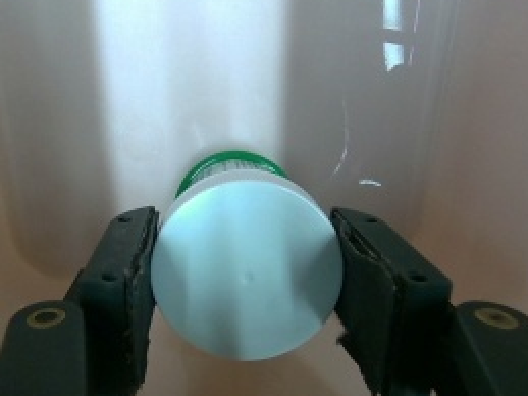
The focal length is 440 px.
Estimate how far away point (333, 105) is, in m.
0.138
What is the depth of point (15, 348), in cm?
6.2
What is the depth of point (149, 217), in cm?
9.9
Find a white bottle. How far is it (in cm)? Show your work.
Location: (245, 276)
Edge pixels: (192, 344), (300, 188)
Apparent span = sqrt((300 - 192)**2 + (344 - 188)**2) = 190 px
Real span ~ 3.7 cm
Depth = focal length * real span / apparent span = 440 * 3.7 / 190 = 8.6 cm
